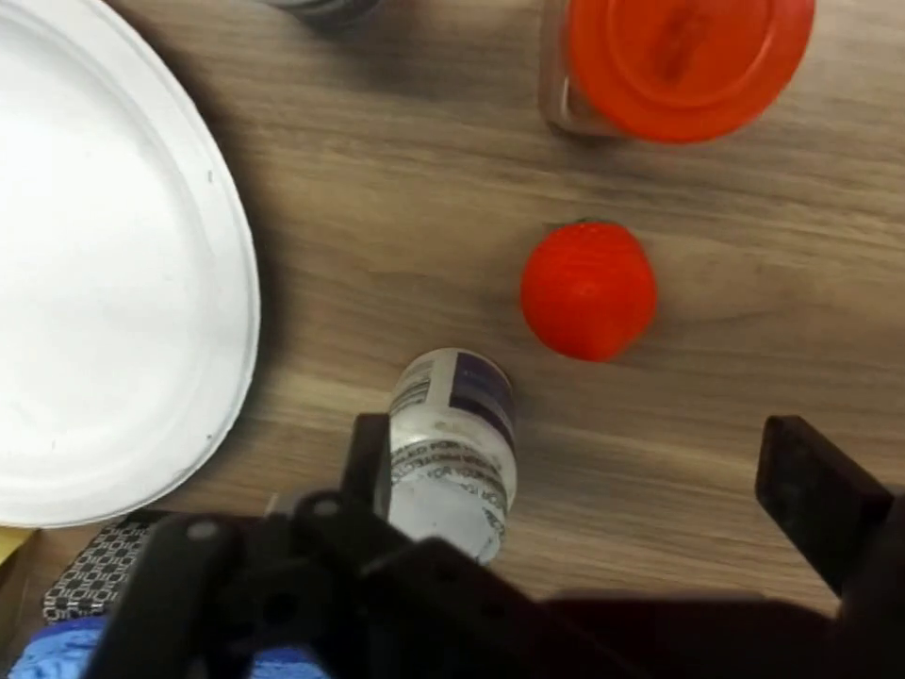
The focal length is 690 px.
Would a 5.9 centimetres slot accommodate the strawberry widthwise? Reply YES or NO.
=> YES
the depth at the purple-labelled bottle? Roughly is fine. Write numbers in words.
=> nineteen centimetres
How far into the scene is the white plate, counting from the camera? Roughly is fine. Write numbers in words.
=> twenty-six centimetres
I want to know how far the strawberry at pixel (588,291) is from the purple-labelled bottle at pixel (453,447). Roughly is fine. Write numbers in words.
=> six centimetres
